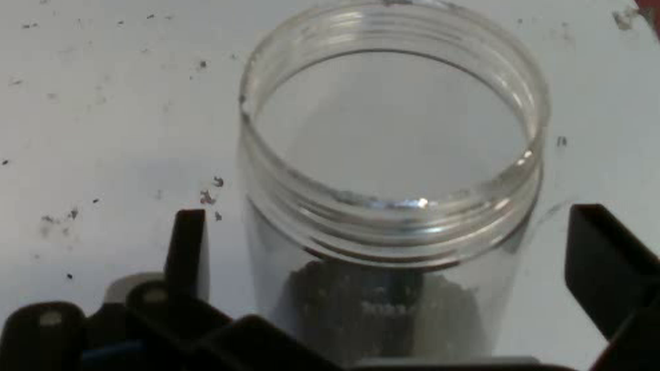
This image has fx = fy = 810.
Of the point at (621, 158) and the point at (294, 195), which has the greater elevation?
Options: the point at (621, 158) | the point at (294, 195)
the point at (294, 195)
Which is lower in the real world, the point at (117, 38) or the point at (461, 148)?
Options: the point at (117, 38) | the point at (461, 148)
the point at (117, 38)
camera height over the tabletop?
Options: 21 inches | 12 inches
12 inches
